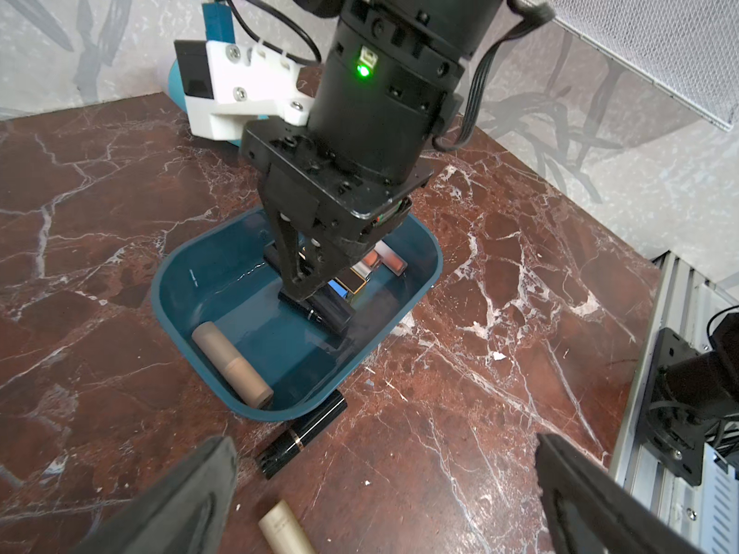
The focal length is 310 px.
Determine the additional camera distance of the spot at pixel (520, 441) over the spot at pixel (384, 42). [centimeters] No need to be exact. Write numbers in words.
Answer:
Nineteen centimetres
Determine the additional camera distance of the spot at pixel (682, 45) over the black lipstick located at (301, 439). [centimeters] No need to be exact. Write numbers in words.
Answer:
Fifteen centimetres
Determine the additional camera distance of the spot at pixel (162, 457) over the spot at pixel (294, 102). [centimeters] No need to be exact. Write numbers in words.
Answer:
Nine centimetres
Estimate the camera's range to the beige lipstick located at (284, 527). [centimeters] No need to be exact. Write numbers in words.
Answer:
Twenty-two centimetres
